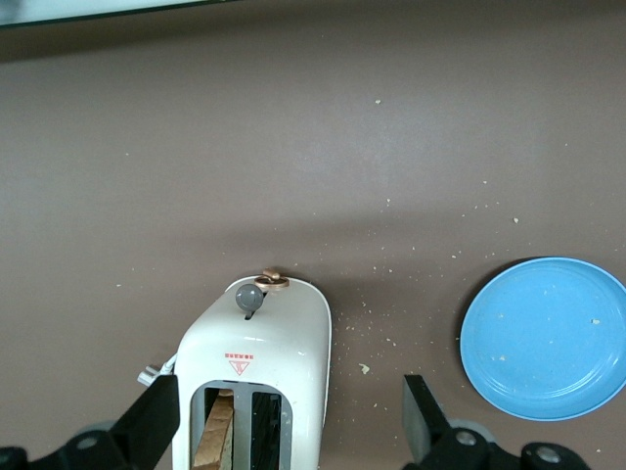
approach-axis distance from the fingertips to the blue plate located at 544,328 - 28 centimetres
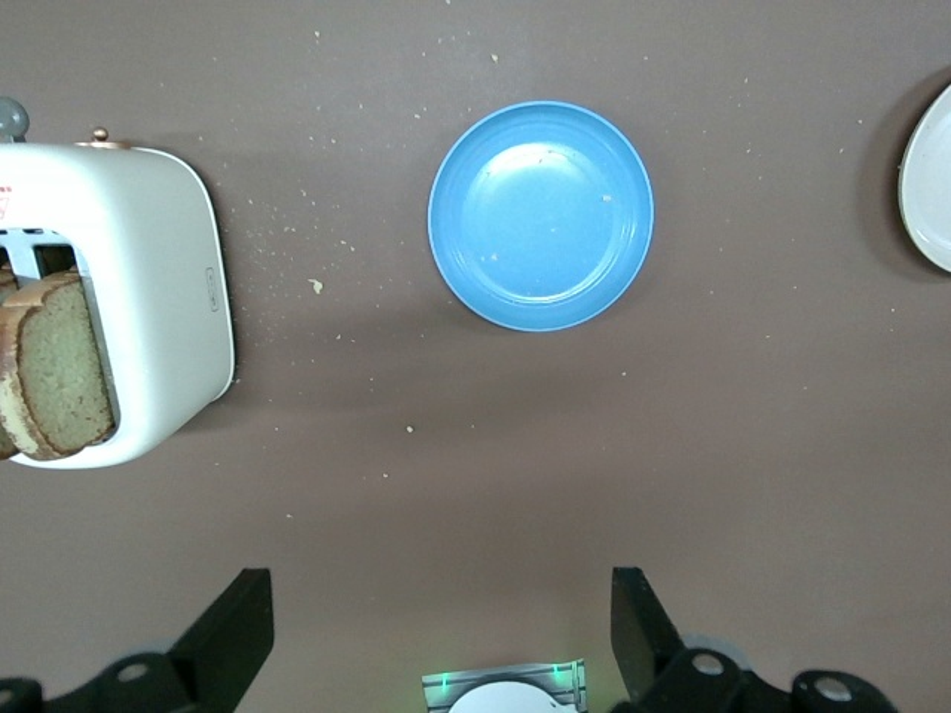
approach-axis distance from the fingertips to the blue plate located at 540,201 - 37 centimetres
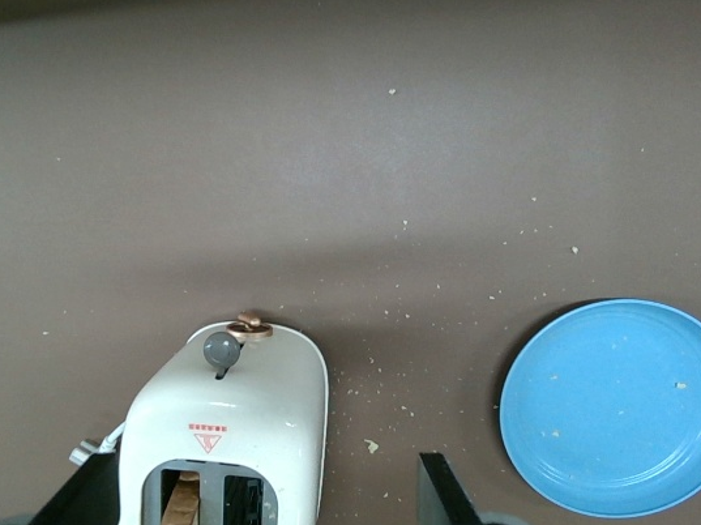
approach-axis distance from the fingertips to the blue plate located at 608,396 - 28 centimetres
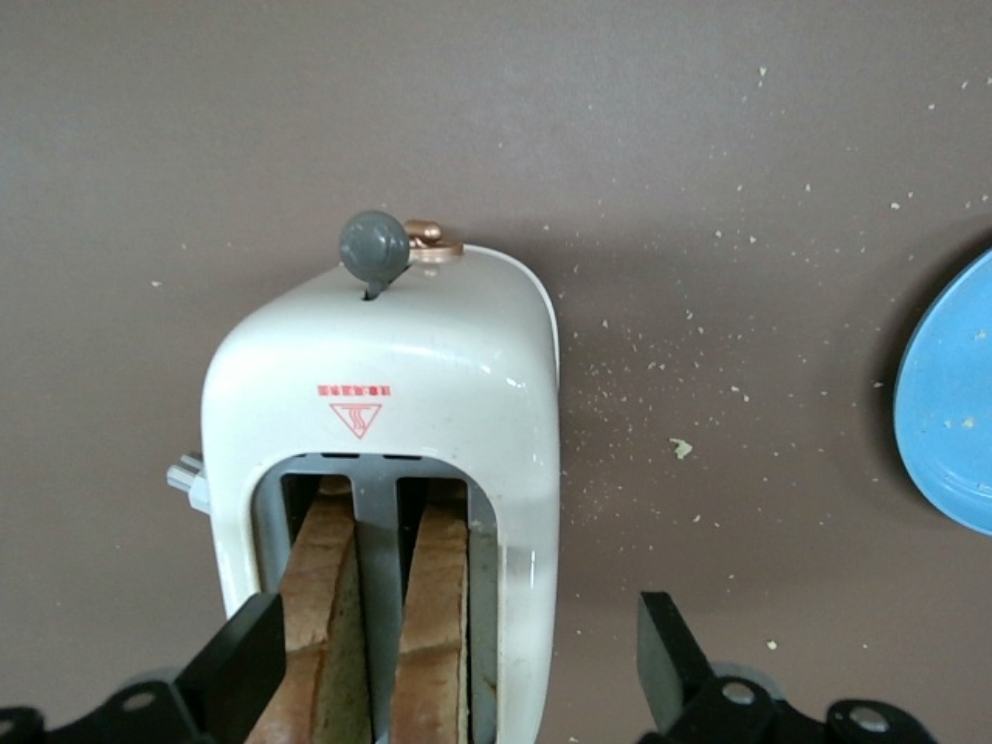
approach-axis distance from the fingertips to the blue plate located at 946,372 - 18 centimetres
